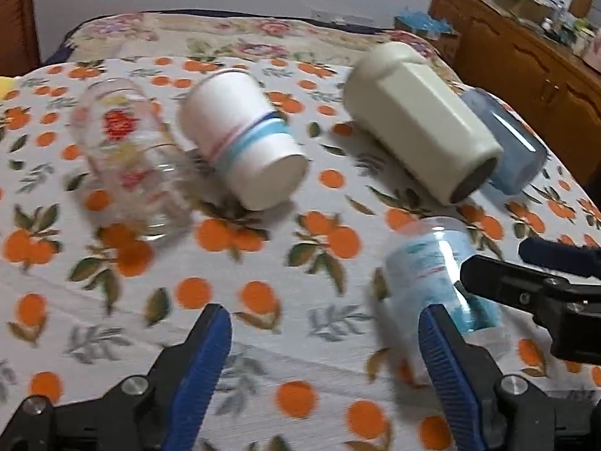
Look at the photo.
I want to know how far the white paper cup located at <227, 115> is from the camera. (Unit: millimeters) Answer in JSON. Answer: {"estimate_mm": 228}
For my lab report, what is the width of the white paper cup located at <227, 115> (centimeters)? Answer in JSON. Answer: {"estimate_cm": 5.4}
